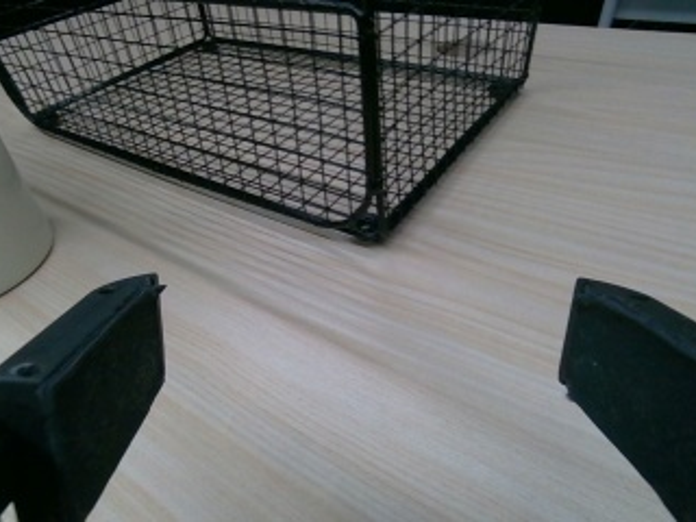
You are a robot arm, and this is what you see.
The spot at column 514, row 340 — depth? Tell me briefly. That's 18.1 centimeters.
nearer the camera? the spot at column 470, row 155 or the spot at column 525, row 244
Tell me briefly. Going with the spot at column 525, row 244.
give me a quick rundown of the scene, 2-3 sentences A black wire mesh basket sits on a light wood-grain surface toward the back of the view. Part of a smooth, off-white rounded object shows at the left edge. Two dark gripper fingers are open in the foreground, one on each side.
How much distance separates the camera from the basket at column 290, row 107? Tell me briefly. The basket at column 290, row 107 sits about 34.3 centimeters away.
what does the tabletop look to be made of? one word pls Wood
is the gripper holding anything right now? No, there's nothing between the gripper fingers.
